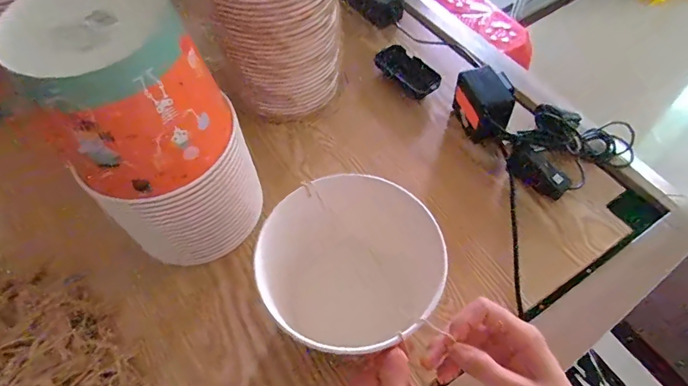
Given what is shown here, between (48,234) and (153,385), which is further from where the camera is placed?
(48,234)

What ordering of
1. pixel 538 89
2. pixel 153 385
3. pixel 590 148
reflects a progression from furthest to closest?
pixel 538 89 → pixel 590 148 → pixel 153 385

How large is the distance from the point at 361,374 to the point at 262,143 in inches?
13.43

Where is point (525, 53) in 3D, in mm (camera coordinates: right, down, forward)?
(443, -339, 1034)

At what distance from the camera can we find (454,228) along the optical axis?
1.727ft

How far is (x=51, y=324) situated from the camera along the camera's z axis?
430 millimetres

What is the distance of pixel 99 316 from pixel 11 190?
276mm

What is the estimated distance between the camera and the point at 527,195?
0.543 metres

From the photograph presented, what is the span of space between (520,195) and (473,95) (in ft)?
0.490

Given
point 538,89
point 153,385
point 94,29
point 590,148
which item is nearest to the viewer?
point 94,29

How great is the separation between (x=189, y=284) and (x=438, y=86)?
0.453 metres

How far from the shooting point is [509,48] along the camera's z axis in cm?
104.9

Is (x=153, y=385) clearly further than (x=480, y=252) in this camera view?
No

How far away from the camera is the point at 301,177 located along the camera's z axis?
0.576 metres

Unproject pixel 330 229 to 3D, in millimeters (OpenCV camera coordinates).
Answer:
(-13, 35, 408)

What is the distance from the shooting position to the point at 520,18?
2189 millimetres

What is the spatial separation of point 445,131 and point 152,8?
41.1cm

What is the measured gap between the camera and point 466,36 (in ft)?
2.547

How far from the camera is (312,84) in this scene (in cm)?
60.0

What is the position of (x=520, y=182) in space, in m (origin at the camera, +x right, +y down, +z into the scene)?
(0.228, -0.014, 0.546)

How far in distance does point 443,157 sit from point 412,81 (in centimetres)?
14.4

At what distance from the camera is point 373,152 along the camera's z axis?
1.959ft

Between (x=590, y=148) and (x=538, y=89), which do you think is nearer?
(x=590, y=148)
